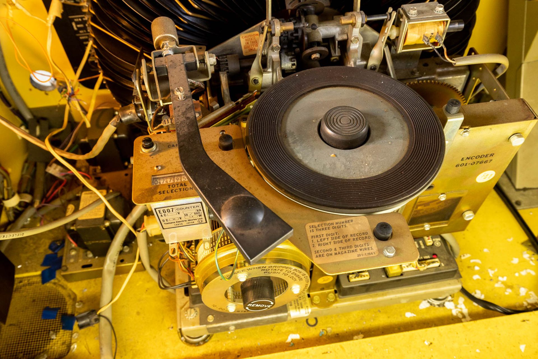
Query: please estimate depth for the warning label at (341, 239)
Result: 16.9 inches
Query: Give me the width of the black rubber turntable platter at (345, 140), please.
Result: 6.0 inches
Query: open gripper how much for the black round knob at (343, 127)?
Result: 1.4 inches
Query: Check the length of the warning label at (341, 239).
Result: 1.9 inches
